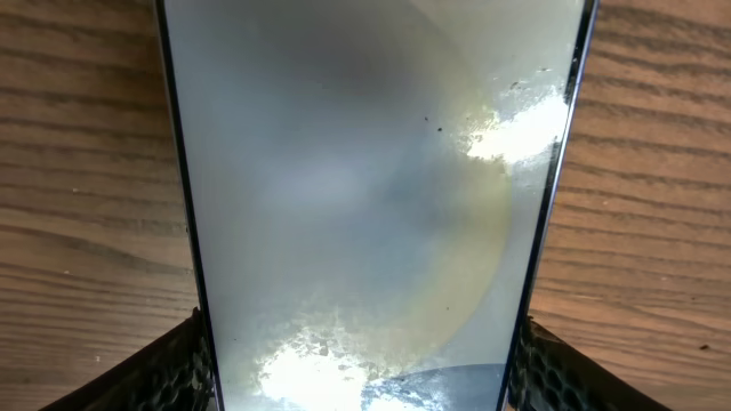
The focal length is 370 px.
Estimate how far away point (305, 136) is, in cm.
6.9
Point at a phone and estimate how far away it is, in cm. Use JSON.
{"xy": [371, 112], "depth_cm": 6.7}
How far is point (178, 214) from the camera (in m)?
0.104
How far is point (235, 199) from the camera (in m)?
0.073
